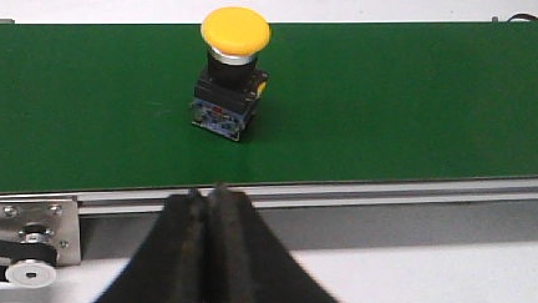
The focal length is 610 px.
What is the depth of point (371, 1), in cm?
60.6
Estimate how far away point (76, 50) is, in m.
0.42
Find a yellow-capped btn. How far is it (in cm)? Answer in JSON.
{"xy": [235, 33], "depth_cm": 32.1}
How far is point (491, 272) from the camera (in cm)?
39.9
